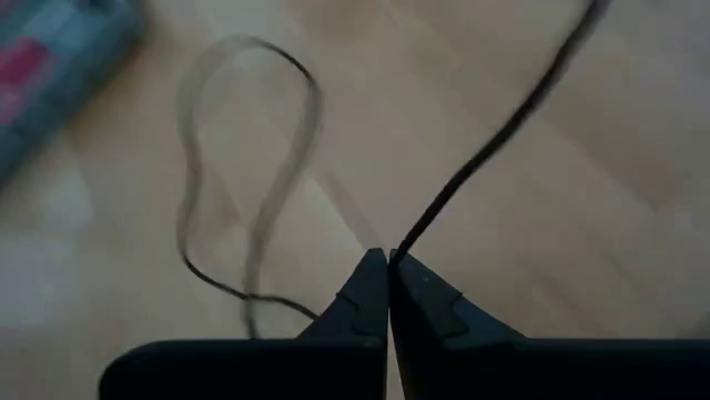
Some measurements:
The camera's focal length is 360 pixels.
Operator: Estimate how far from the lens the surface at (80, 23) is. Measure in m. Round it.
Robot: It's about 0.25 m away.
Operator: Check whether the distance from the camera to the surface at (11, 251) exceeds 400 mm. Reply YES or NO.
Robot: NO
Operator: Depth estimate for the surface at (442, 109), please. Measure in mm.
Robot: About 152 mm.
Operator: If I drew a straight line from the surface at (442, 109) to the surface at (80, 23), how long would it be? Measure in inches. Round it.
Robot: It comes to 10 in.
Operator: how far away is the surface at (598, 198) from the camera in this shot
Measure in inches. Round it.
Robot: It's about 5 in away.
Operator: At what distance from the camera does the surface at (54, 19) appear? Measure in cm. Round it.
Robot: It's roughly 27 cm from the lens.
